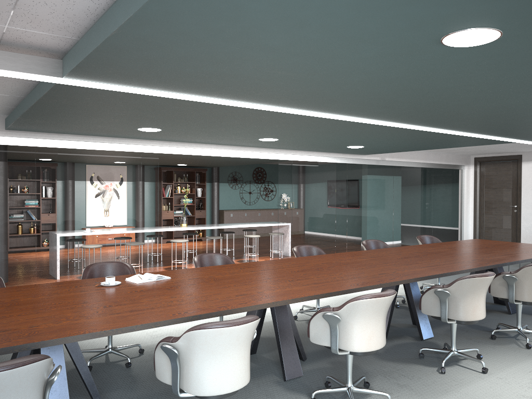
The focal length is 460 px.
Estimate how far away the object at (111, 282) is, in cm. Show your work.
Edge pixels: (100, 283), (120, 282)
Real size ≈ 14.5 cm
Size in pixels = √((120 - 100)² + (283 - 282)²) = 20 px
Depth = focal length · real size / size in pixels = 460 · 14.5 / 20 = 333.5 cm
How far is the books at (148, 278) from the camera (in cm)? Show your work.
Edge pixels: (126, 281), (167, 276)
Real size ≈ 30.6 cm
Size in pixels = √((167 - 126)² + (281 - 276)²) = 41 px
Depth = focal length · real size / size in pixels = 460 · 30.6 / 41 = 343.3 cm
